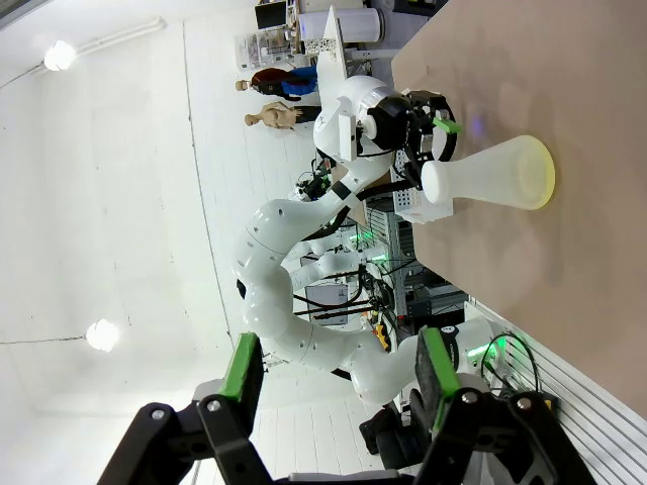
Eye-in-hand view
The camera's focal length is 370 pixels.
d(the point at (61, 229), the flask at (490, 174))	16.6 feet
range the point at (214, 139) to the point at (363, 382)	12.8 feet
distance camera to the flask at (490, 174)	1.4 feet
the point at (70, 130) vs the point at (363, 382) nearer camera	The point at (363, 382)
the point at (442, 239) depth value	2.8 feet
